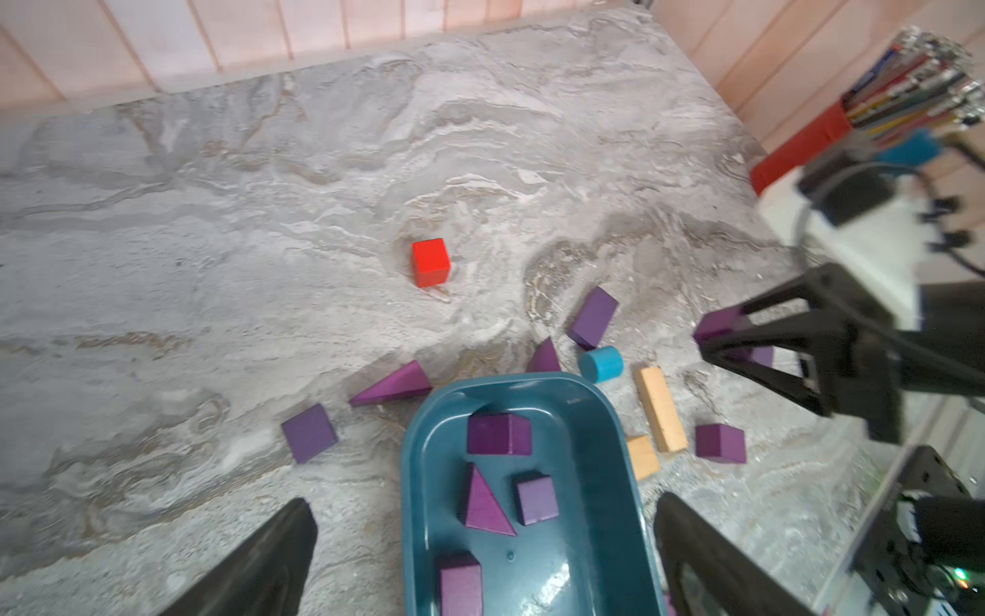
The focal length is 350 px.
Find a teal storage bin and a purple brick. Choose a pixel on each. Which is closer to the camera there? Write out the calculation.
Teal storage bin: pixel (576, 563), depth ≈ 27.9 cm
Purple brick: pixel (596, 311), depth ≈ 34.6 cm
Depths: 27.9 < 34.6
Closer to the camera: teal storage bin
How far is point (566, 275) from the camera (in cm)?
36.9
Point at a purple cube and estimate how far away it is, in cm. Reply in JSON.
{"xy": [720, 439], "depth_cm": 31.8}
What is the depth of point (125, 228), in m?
0.280
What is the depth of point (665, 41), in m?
0.568
